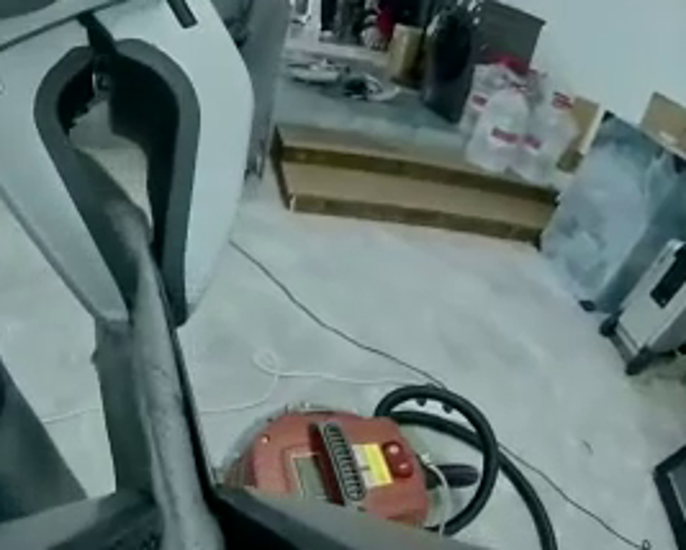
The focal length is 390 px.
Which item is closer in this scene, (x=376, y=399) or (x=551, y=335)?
(x=376, y=399)

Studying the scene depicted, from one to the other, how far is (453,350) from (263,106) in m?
1.222

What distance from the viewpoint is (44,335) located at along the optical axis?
35.59 inches

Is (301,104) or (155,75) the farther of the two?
(301,104)

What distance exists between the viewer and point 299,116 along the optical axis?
7.342ft

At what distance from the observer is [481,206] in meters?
2.202

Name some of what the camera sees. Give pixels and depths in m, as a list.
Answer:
- vacuum cleaner (343, 458): 0.495 m
- black hose (481, 438): 0.935 m

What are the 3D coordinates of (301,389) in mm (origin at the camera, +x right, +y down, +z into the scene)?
(-107, 327, 1088)

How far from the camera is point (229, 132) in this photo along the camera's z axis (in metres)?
0.121

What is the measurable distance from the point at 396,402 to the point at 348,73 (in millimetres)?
2491

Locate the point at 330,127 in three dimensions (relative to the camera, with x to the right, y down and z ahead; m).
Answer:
(-0.045, -0.858, 2.236)

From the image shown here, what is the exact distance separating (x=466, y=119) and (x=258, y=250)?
1894 mm

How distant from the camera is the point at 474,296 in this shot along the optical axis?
1682 millimetres

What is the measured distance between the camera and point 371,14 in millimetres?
5108

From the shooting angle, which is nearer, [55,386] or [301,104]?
[55,386]

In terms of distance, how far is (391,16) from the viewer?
4.678 m

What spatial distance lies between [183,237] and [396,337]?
1285mm

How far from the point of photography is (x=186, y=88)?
0.368 ft
